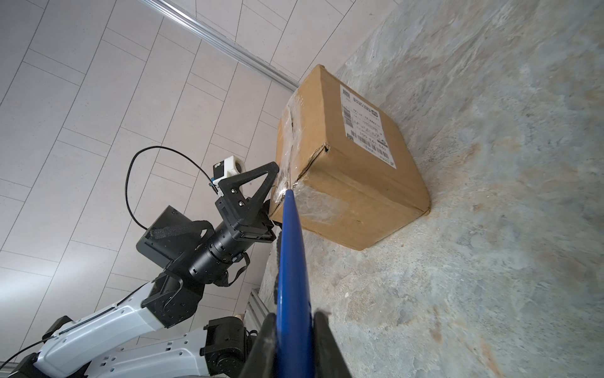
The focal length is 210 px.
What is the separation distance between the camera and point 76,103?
0.617m

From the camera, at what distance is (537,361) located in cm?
14.6

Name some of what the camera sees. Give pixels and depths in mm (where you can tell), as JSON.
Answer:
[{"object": "blue knife", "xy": [291, 261], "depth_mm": 100}, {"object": "box", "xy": [353, 176], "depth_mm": 209}, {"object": "clear tape", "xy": [314, 202]}, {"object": "white label", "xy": [362, 131], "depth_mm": 250}]

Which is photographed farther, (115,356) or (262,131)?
(262,131)

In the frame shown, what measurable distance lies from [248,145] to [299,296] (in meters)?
0.755

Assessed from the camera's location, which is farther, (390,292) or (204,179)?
(204,179)

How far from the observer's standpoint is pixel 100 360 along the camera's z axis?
356 millimetres

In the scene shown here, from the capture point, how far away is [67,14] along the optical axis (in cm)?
61.3

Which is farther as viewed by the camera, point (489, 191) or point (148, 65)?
point (148, 65)

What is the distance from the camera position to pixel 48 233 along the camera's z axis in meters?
0.583

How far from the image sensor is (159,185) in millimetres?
680

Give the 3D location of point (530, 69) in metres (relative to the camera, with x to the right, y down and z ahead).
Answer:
(0.230, -0.122, 0.205)

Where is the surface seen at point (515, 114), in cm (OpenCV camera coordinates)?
(21.6, -8.1, 20.4)

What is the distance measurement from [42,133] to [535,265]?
1.003 m

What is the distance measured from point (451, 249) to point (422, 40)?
335 millimetres

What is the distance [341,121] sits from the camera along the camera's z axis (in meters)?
0.232

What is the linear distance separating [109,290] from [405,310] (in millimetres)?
775

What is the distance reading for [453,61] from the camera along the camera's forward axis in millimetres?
289
